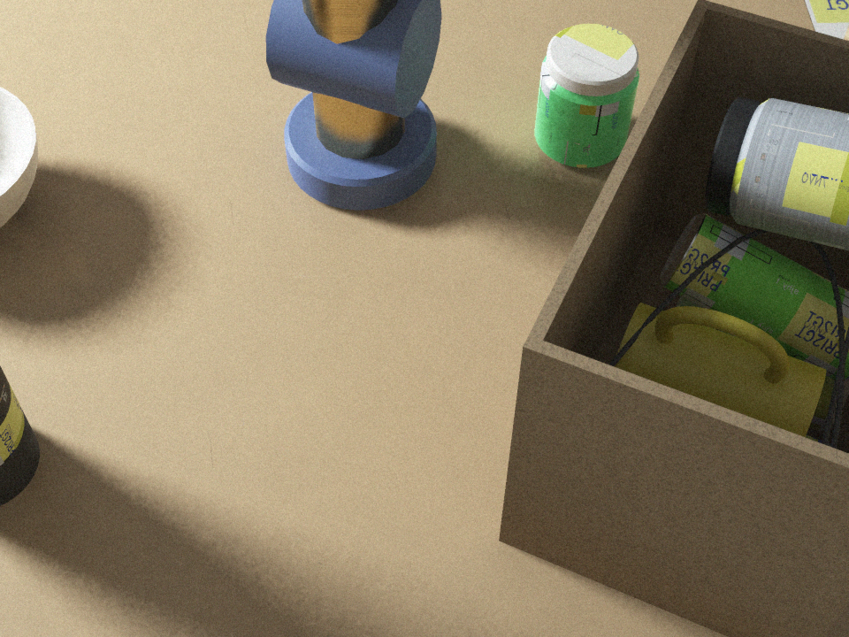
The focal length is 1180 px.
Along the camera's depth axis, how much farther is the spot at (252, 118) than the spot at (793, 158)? 12.8 inches.
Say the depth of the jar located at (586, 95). 35.6 inches.
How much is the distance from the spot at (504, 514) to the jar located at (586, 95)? 13.5 inches.
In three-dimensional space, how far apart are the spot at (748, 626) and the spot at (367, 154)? 17.6 inches.
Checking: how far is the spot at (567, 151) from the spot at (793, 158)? 11.6 inches.
